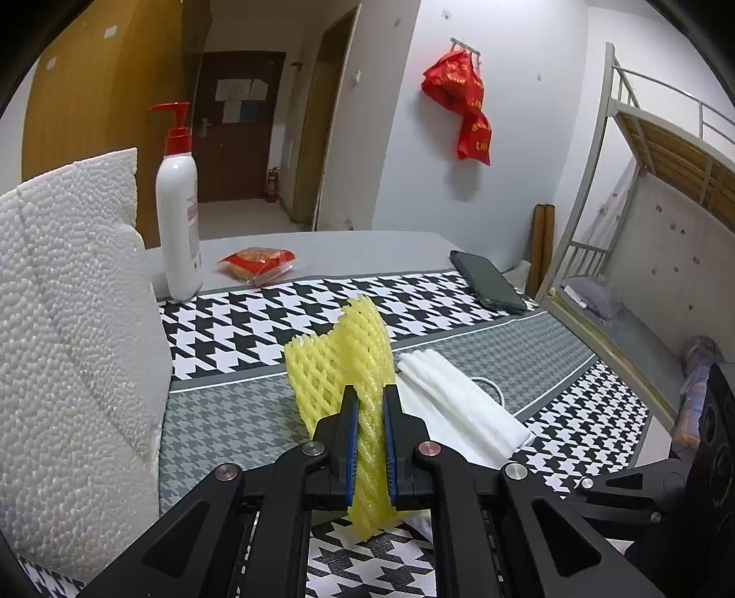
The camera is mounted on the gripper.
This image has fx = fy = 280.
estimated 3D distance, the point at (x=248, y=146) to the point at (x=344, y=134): 217 centimetres
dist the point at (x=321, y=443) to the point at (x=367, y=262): 33 centimetres
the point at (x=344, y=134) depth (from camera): 148 centimetres
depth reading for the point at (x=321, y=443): 9 centimetres
